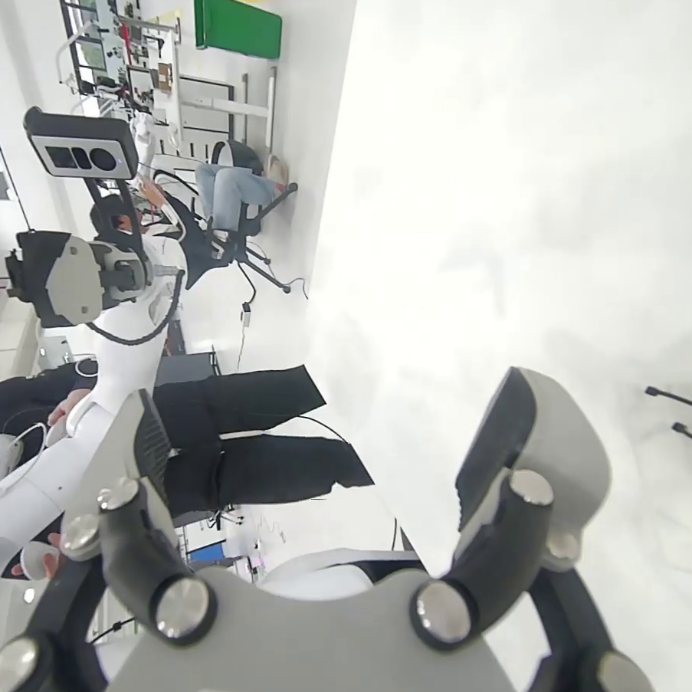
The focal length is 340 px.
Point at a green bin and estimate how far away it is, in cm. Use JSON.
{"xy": [227, 23], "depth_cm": 190.5}
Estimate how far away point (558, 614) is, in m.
0.07
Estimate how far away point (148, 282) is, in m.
0.32
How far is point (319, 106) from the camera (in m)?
1.76
